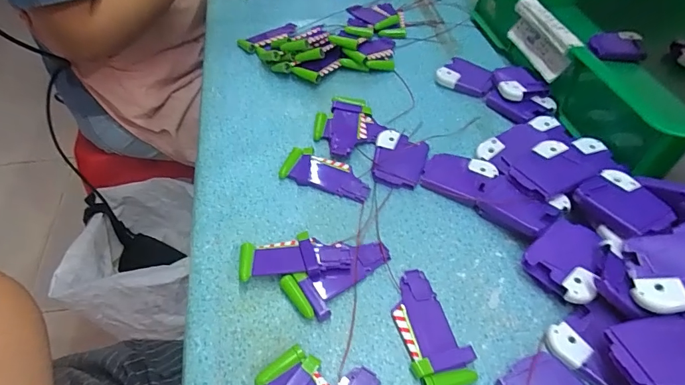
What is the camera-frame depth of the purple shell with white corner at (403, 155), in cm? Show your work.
Opposite edges: (375, 142), (426, 159)
Actual span across the view ≈ 5.4 cm
Span in pixels = √((426 − 375)² + (159 − 142)²) = 54 px
Focal length ≈ 410 px
Distance = focal length × actual span / span in pixels = 410 × 5.4 / 54 = 41.0 cm
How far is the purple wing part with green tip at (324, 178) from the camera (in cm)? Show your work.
Opposite edges: (285, 159), (370, 190)
Actual span across the view ≈ 8.9 cm
Span in pixels = √((370 − 285)² + (190 − 159)²) = 90 px
Distance = focal length × actual span / span in pixels = 410 × 8.9 / 90 = 40.5 cm
